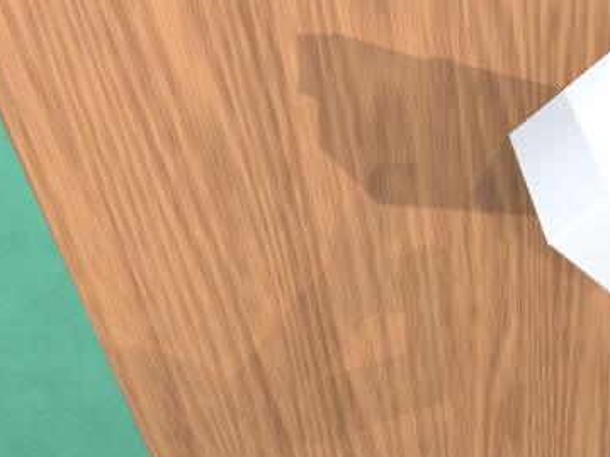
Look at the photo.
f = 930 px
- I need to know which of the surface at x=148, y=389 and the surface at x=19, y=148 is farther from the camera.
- The surface at x=148, y=389
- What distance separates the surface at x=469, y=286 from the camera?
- Roughly 268 millimetres
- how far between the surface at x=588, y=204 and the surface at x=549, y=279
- Roughly 73 millimetres
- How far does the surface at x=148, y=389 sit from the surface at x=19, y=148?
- Roughly 95 millimetres
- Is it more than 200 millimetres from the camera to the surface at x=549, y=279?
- Yes
